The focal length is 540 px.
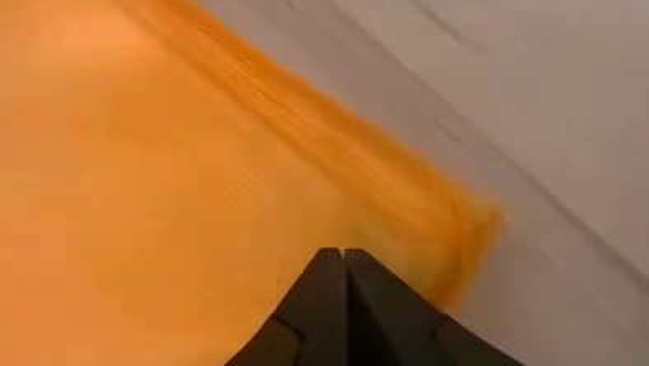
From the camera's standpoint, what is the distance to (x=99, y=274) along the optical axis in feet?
0.47

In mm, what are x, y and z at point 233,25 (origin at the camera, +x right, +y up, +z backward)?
(-26, 44, -148)

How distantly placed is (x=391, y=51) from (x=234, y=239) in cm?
6.3

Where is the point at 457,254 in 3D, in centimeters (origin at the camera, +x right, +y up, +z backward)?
(3.1, -1.7, -12.5)

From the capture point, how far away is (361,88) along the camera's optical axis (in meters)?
0.14

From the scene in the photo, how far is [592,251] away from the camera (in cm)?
12.0

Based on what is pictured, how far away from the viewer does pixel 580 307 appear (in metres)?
0.12

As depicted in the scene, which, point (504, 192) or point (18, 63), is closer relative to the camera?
point (504, 192)

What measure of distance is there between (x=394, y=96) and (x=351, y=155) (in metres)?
0.02

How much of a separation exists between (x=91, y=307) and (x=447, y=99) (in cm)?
10.8

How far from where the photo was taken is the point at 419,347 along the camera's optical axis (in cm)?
6.7

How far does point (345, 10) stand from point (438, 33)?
0.03 meters

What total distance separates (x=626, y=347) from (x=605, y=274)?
0.61 inches

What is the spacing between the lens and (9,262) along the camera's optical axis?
14.9 centimetres

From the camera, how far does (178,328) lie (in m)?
0.14

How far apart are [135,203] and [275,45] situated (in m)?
0.06

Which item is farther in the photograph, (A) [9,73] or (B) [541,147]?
(A) [9,73]

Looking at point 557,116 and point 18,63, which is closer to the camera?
point 557,116

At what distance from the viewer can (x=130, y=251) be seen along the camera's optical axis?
0.464 feet

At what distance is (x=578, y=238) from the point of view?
12.1cm

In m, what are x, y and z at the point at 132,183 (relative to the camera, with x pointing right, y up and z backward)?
(-0.053, 0.000, -0.144)
